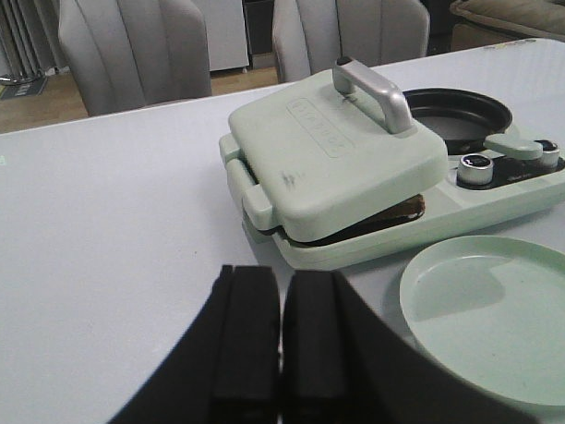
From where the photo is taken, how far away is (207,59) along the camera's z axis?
1.619 meters

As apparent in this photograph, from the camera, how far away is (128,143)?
748mm

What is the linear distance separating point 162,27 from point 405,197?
1436 mm

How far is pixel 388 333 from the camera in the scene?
8.6 cm

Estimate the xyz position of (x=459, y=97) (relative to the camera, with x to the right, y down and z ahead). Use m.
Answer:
(0.243, -0.157, 0.618)

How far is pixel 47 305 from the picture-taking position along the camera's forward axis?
17.92 inches

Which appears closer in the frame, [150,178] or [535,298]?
[535,298]

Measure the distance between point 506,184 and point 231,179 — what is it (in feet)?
0.945

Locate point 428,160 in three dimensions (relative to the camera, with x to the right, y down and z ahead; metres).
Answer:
(0.128, -0.045, 0.393)

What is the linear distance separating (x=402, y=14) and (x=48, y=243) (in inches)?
45.83

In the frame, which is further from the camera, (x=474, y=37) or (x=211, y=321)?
(x=474, y=37)

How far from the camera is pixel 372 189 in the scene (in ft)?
1.280

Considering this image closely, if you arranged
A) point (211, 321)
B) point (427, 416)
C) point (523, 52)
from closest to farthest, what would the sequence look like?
point (427, 416), point (211, 321), point (523, 52)

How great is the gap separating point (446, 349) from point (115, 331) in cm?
28.8

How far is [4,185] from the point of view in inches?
26.14

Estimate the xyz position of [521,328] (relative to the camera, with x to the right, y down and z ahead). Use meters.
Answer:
(0.198, 0.096, 0.381)

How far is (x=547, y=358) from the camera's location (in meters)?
0.356

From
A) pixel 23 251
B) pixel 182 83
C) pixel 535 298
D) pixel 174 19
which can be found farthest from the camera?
pixel 182 83

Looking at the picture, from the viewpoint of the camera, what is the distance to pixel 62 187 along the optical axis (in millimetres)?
646

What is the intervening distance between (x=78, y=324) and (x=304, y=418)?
16.10 inches

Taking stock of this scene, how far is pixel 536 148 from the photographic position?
1.438 feet

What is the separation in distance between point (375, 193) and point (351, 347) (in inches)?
12.50

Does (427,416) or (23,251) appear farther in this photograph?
(23,251)
